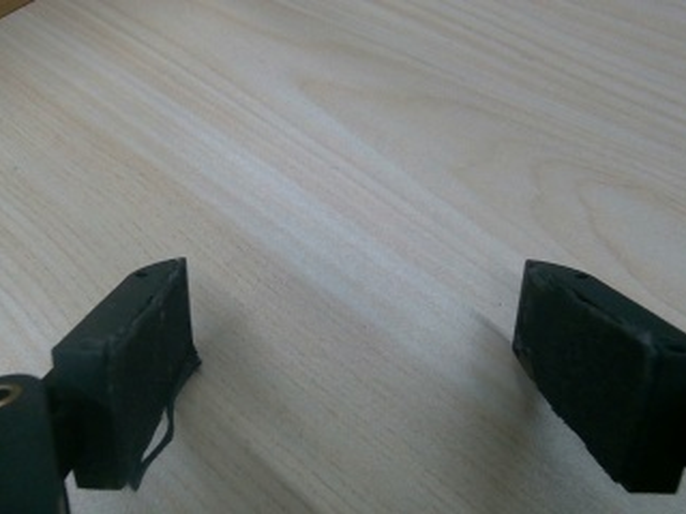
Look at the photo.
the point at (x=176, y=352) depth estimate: 3.2 inches.
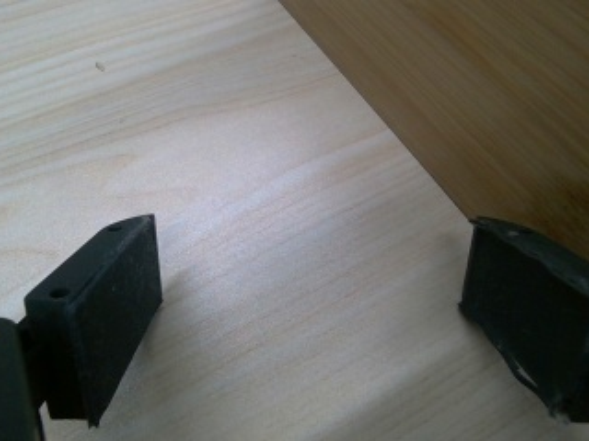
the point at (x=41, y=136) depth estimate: 6.2 inches.
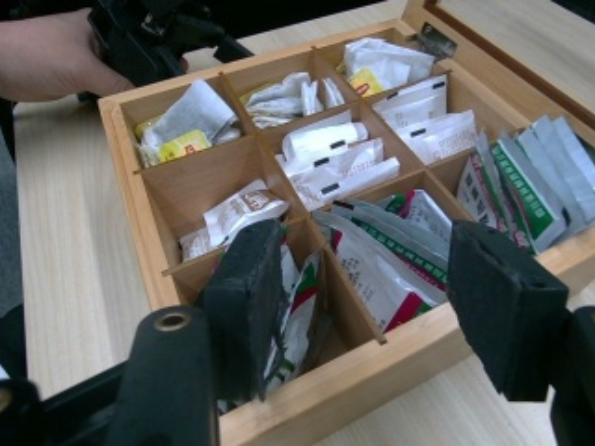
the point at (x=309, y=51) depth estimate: 11.5 inches.
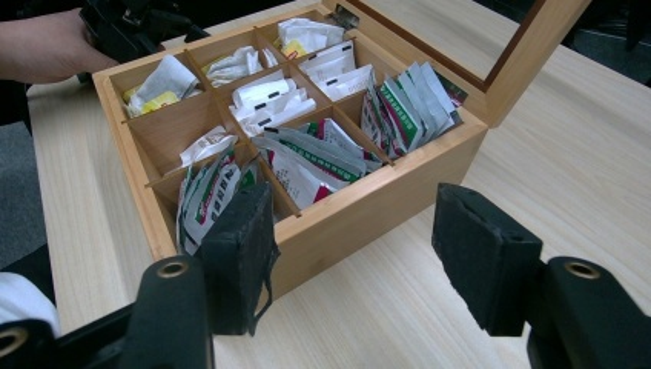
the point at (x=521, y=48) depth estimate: 8.3 inches.
